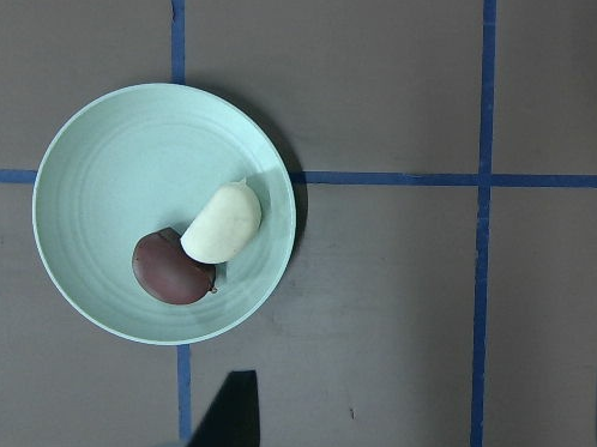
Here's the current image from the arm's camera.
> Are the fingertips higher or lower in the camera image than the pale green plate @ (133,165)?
lower
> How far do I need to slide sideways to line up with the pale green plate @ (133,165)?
8.2 in left
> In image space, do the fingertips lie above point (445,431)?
yes
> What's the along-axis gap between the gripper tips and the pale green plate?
11.3 in
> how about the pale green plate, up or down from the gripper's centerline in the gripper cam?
up
